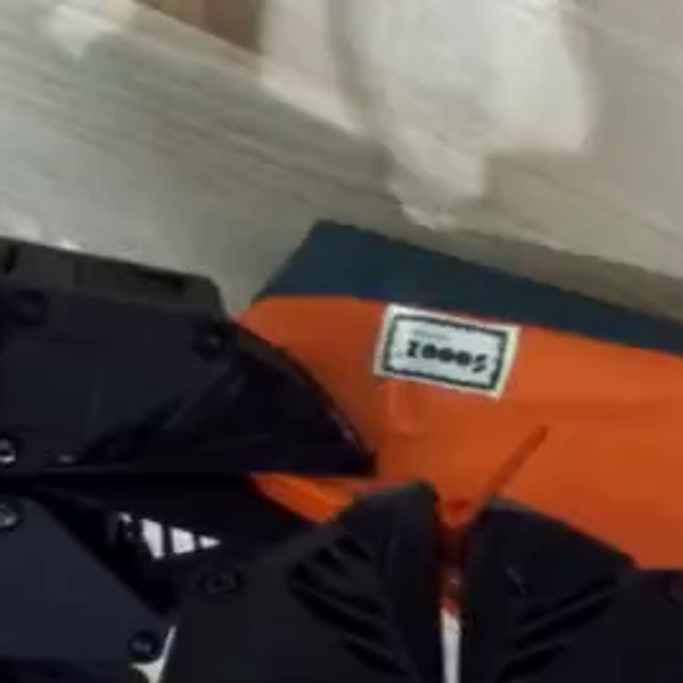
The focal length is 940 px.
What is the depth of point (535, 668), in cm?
14.9
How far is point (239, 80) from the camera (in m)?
0.27
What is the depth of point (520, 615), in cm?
16.7
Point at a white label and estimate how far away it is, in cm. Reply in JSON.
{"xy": [443, 349], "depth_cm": 25.4}
